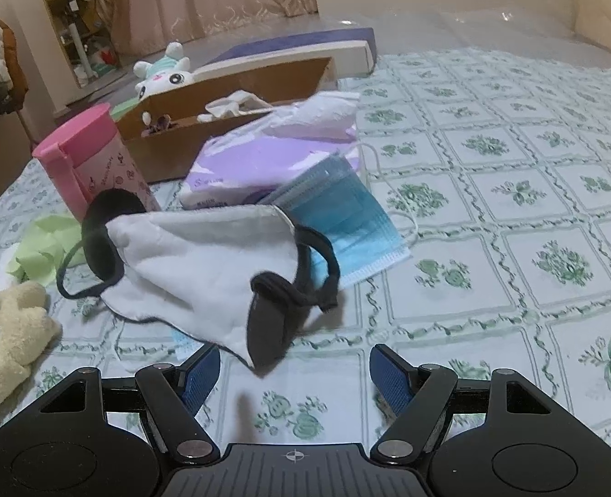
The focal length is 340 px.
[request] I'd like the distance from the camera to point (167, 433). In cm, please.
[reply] Around 5.8 centimeters.
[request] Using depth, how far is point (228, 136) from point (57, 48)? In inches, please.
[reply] Around 80.2 inches.
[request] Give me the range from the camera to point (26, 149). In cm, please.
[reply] Around 128.3 centimeters.
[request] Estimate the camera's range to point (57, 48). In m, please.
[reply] Around 1.330 meters.
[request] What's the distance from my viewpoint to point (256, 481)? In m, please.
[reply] Around 0.046 meters.
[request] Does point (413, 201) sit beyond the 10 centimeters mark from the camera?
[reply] Yes.
